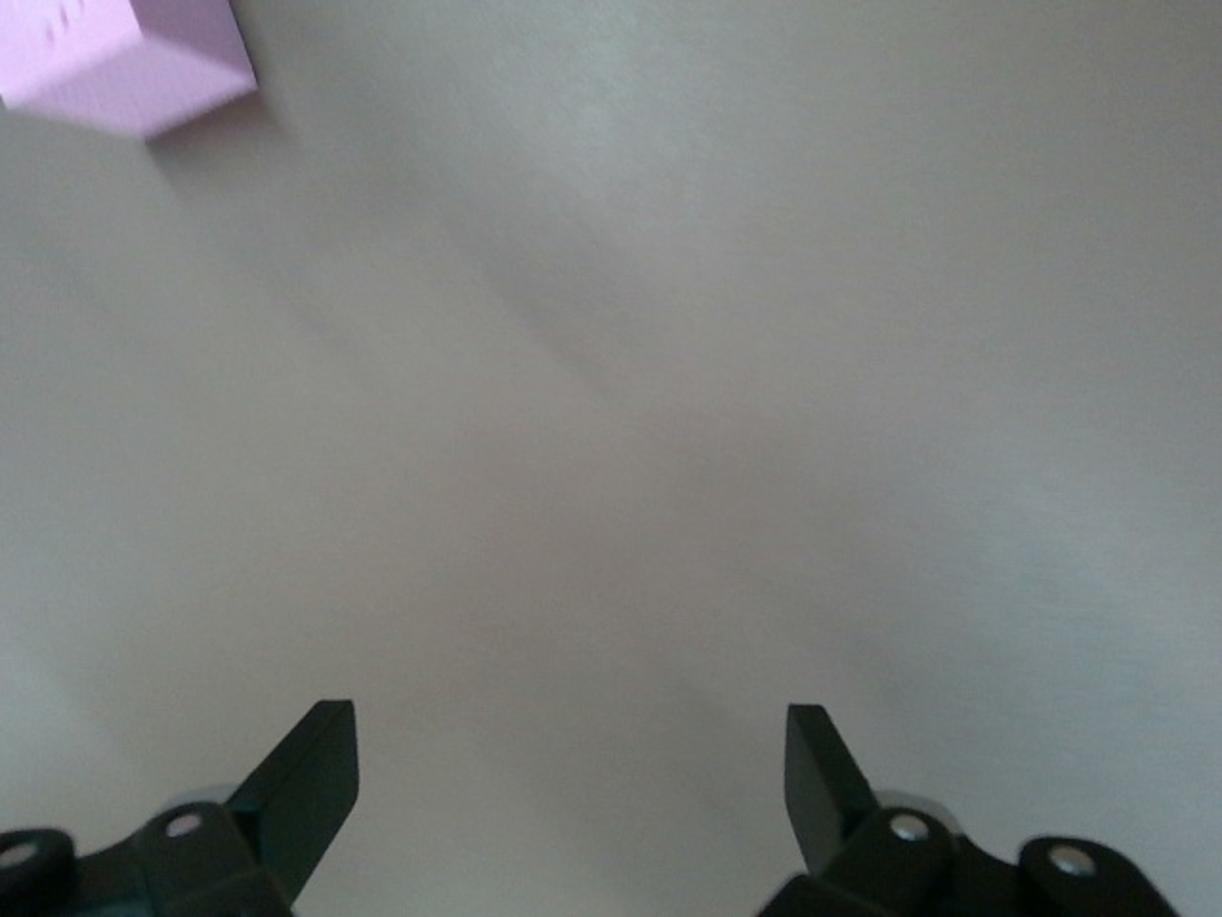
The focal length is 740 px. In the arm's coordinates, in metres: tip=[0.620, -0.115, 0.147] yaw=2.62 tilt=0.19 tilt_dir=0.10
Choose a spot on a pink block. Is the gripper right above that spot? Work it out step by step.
Pink block: at (138, 67)
Where the gripper would land: (648, 543)
Error right in the picture ~ -0.173 m
Error up in the picture ~ 0.184 m
Picture right, in the arm's axes = (cos(yaw), sin(yaw)) = (cos(2.62), sin(2.62)) = (-0.867, 0.498)
Picture up, in the arm's axes = (-sin(yaw), cos(yaw)) = (-0.498, -0.867)
Move = error right * picture right + error up * picture up = -0.173 * (-0.867, 0.498) + 0.184 * (-0.498, -0.867) = (0.058, -0.246) m
New position = tip + move = (0.620, -0.115) + (0.058, -0.246) = (0.678, -0.361) m
Distance to move = sqrt(0.058**2 + (-0.246)**2) = 0.253 m
Lined up (within 0.02 m)? 0.253 >= 0.02, so no
